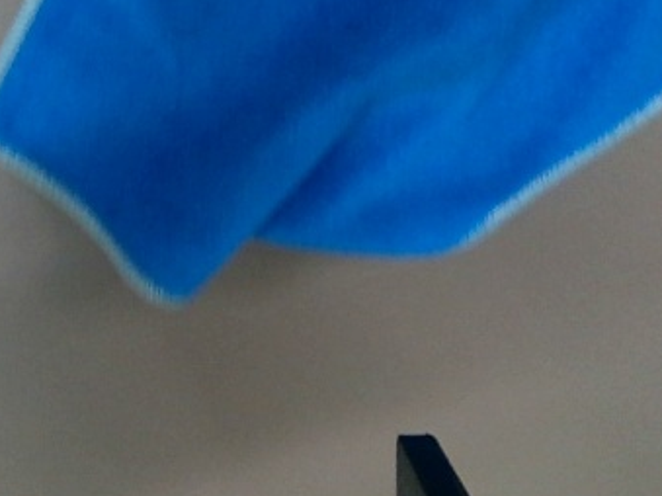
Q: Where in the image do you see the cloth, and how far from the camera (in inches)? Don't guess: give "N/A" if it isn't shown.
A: <399, 14>, 10.1 inches
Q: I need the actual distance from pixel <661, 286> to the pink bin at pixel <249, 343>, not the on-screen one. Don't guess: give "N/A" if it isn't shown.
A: N/A
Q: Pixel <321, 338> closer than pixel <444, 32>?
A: No
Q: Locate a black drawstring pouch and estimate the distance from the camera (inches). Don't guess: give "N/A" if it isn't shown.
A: N/A
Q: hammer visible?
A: No
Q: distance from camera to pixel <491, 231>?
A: About 12.2 inches
